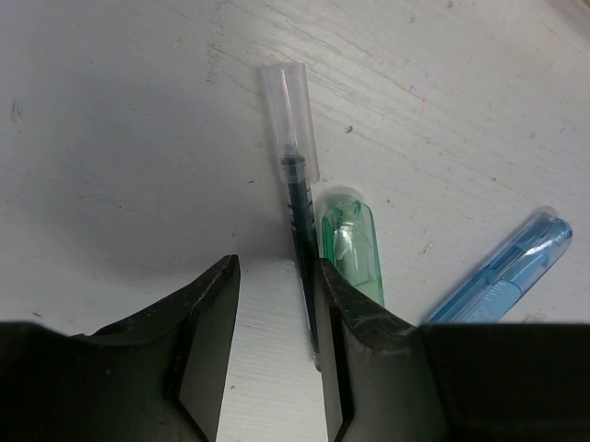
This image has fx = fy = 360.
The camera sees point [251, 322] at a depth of 16.7 cm.
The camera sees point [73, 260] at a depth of 13.9 cm.
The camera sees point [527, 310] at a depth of 19.7 cm.
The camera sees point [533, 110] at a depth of 14.6 cm.
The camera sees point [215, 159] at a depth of 13.2 cm.
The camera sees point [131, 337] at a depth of 6.6 cm.
